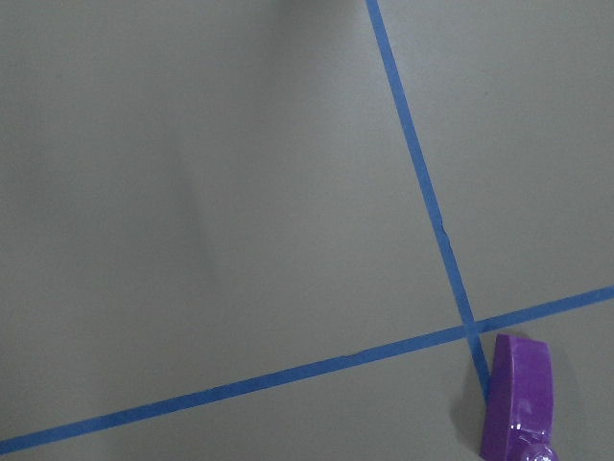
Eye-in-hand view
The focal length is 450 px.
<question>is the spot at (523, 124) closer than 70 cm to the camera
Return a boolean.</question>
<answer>True</answer>
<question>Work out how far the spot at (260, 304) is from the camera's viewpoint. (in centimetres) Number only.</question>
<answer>35.4</answer>
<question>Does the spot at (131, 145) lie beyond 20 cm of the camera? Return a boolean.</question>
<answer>True</answer>
